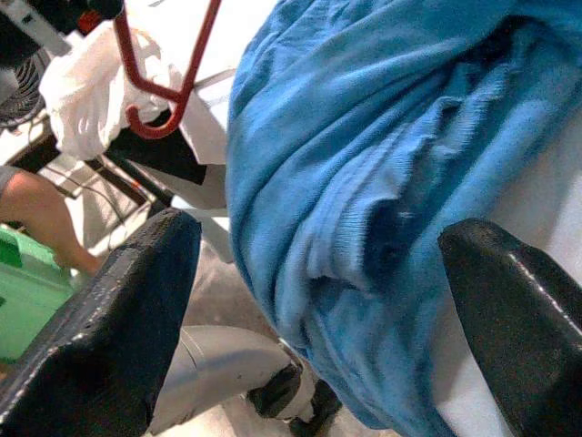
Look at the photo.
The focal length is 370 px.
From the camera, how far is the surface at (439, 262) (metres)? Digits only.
0.119

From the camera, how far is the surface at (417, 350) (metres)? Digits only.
0.118

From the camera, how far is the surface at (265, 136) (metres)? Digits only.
0.192

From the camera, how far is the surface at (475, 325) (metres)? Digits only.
0.085

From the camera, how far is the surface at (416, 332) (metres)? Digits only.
0.119

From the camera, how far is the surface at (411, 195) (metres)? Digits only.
0.130

